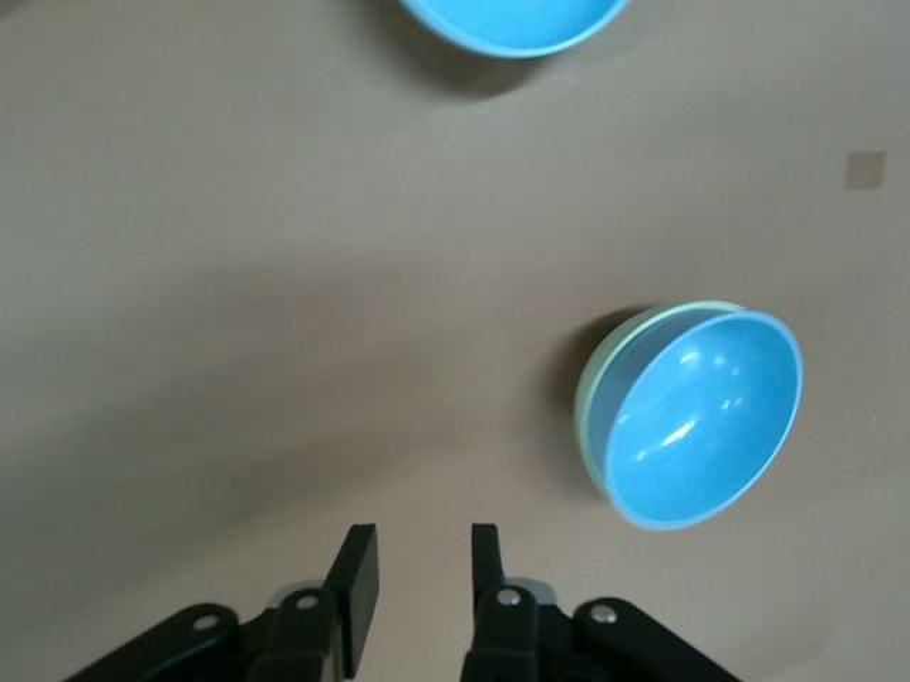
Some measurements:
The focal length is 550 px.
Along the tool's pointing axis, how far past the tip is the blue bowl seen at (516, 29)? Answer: ~11.8 cm
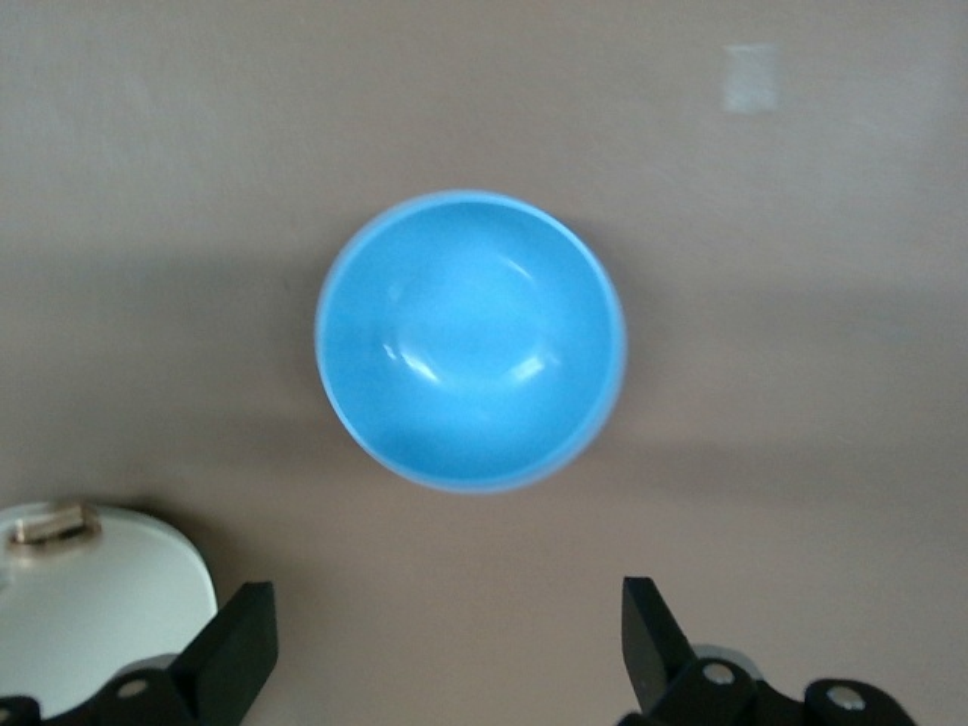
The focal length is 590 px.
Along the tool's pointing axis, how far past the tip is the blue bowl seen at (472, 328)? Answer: ~14.4 cm
